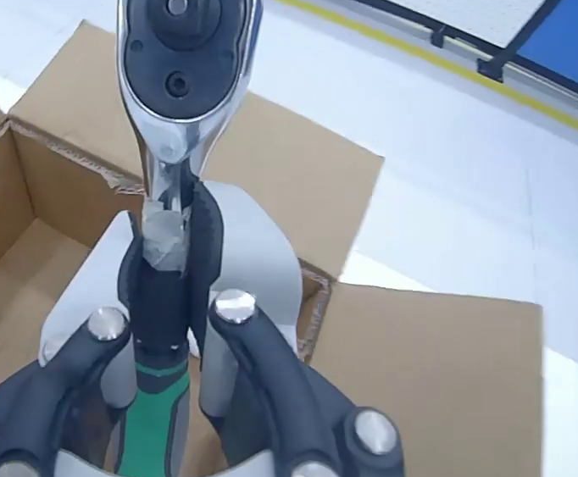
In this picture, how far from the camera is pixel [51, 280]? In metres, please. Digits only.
0.4
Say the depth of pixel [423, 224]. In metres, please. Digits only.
1.5
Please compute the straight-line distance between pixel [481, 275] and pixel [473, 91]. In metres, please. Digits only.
1.0
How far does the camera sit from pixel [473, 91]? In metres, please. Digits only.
2.1
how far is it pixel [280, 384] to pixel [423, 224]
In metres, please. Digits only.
1.5
